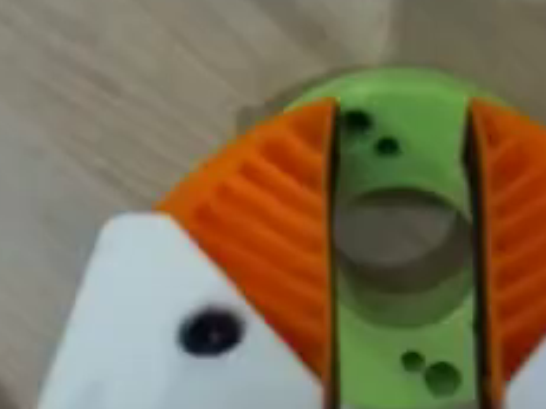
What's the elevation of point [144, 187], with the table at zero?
Approximately 0.0 inches
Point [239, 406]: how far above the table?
Approximately 5.1 inches
